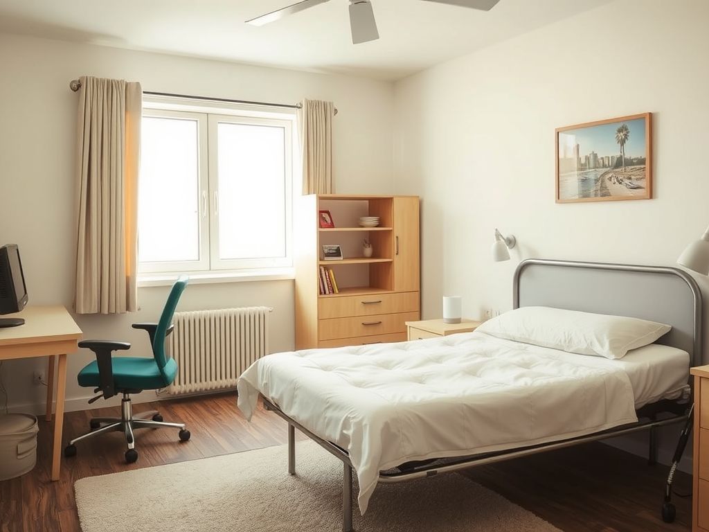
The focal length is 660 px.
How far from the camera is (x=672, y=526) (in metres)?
2.82

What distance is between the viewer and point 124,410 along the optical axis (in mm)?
3930

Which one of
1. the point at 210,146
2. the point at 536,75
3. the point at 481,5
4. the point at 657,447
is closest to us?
the point at 481,5

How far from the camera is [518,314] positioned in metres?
3.97

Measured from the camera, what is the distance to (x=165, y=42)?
459 cm

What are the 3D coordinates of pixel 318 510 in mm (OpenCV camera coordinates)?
(-163, 1115, 3002)

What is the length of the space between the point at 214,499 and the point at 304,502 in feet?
1.43

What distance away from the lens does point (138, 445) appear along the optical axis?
396cm

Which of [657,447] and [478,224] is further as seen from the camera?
[478,224]

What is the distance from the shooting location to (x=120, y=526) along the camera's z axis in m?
2.85

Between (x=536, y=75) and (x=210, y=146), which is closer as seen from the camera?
(x=536, y=75)

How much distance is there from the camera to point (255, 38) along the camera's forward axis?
177 inches

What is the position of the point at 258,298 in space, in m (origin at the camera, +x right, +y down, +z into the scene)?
(-0.78, 0.27, 5.34)

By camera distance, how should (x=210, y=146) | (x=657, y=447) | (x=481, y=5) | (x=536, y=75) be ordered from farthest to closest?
(x=210, y=146) → (x=536, y=75) → (x=657, y=447) → (x=481, y=5)

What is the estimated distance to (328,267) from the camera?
5418 mm

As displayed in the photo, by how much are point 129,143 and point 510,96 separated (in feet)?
8.84

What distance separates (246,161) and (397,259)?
4.82 ft

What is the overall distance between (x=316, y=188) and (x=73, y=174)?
6.04 feet

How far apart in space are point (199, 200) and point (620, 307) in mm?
3169

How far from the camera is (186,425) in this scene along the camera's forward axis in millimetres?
4332

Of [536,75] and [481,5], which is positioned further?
[536,75]

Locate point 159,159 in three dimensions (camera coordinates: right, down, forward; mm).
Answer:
(-1491, -813, 5023)

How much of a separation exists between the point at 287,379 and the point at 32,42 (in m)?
3.08
